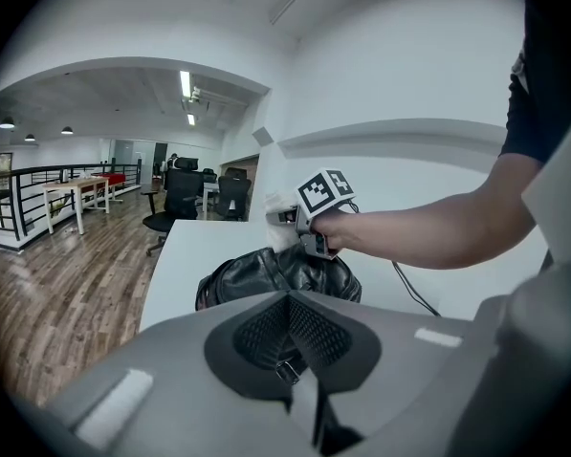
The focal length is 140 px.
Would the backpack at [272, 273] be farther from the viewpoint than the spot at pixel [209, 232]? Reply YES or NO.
NO

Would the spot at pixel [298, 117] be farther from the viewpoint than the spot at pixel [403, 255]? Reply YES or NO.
YES

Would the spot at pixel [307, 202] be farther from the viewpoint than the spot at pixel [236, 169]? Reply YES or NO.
NO

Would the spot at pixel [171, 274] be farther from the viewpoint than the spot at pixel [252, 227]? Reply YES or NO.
NO

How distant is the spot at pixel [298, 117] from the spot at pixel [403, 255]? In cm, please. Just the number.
143.9

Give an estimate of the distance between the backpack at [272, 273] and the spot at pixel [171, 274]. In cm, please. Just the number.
27.4

